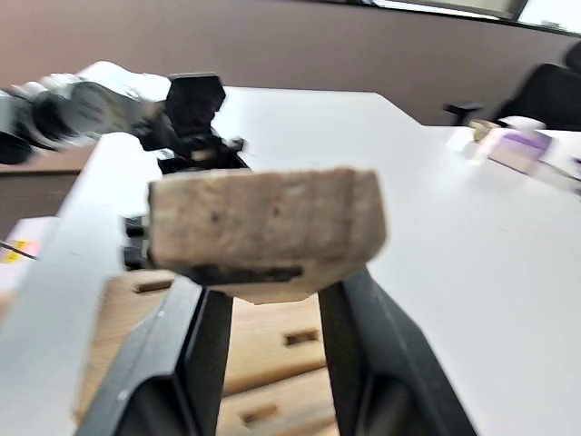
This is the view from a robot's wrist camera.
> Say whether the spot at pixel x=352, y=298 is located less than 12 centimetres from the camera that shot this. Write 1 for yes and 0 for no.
1
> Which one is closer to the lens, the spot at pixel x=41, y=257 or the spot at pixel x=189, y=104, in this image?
The spot at pixel x=189, y=104
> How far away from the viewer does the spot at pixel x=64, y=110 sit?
28.8 centimetres
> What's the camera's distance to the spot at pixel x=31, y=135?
30.3 centimetres
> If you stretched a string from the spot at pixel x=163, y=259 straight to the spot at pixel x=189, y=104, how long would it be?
21.0 centimetres
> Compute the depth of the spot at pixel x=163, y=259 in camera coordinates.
5.1 centimetres
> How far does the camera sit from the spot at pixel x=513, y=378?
26.1 centimetres
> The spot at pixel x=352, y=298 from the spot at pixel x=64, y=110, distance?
36.3 centimetres
